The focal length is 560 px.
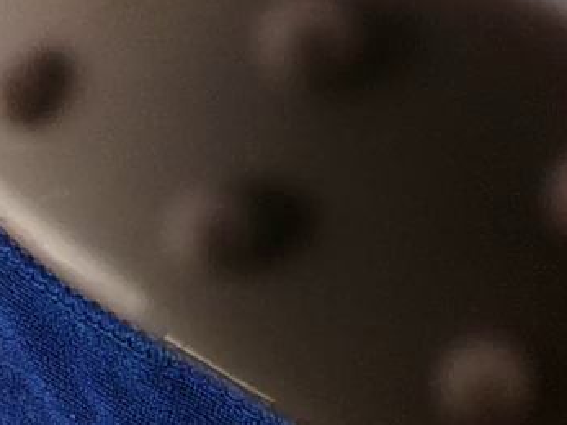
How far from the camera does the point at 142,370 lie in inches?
4.38

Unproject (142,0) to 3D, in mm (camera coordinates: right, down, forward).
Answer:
(-29, -41, 102)

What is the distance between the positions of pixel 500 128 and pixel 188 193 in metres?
0.057

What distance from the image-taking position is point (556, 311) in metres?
0.085

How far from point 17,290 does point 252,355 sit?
0.059m

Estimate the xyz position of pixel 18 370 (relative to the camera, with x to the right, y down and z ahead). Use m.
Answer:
(-0.065, 0.039, 0.122)

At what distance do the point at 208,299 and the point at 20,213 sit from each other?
5.0 centimetres

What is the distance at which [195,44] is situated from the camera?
0.327 ft

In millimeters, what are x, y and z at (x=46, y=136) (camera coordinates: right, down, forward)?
(-52, -15, 114)

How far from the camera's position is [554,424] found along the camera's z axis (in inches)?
3.39

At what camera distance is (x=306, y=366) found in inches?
3.88

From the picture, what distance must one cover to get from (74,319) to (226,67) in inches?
2.49

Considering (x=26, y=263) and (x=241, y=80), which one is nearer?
(x=241, y=80)

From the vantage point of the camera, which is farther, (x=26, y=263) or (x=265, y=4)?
(x=26, y=263)

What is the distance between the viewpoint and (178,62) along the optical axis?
0.101 meters

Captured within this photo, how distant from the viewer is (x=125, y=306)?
0.111 m

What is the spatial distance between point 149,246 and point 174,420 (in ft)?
0.121

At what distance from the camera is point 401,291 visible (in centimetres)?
9.2

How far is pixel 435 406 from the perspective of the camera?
0.092m

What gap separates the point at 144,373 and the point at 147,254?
0.025m
